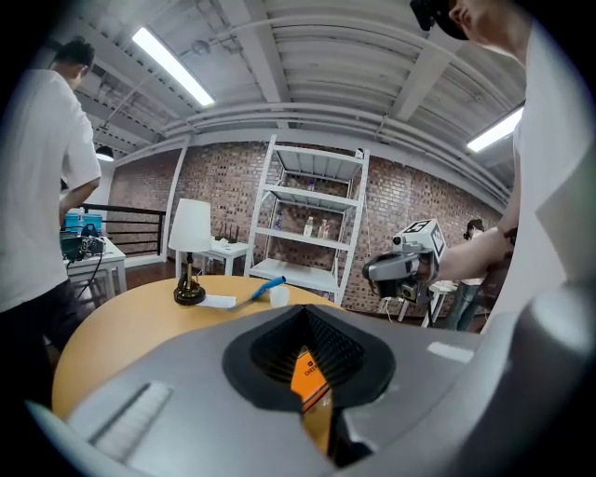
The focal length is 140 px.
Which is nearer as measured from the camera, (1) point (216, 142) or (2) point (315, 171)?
(2) point (315, 171)

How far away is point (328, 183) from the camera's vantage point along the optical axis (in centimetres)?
184.5

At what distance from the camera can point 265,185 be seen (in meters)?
1.293

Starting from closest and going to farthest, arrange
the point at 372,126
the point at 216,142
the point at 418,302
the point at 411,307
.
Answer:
the point at 418,302 < the point at 372,126 < the point at 411,307 < the point at 216,142

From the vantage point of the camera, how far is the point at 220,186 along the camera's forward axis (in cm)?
198.7

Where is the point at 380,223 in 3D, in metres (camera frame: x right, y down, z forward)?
(1.117, -0.187, 1.775)

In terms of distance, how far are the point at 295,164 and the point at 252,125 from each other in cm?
130.8

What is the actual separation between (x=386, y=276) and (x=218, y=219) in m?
2.294

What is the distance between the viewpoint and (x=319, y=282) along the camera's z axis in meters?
1.368

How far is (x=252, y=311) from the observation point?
0.497 m

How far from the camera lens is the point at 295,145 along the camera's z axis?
6.361ft

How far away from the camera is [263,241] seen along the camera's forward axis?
1.930 m

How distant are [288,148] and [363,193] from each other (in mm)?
844

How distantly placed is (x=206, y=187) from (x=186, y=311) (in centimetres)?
225.9

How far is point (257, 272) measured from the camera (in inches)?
51.74

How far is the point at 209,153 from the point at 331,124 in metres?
2.050

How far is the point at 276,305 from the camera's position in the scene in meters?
0.538

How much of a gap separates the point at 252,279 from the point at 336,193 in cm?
156.1

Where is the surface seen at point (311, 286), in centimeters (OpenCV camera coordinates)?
(11.8, 48.0, 130.6)

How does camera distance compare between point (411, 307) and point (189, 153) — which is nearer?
point (411, 307)

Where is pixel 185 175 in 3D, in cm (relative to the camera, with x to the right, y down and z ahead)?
(-207.8, -112.2, 204.6)

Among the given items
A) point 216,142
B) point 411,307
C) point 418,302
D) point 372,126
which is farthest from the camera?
point 216,142
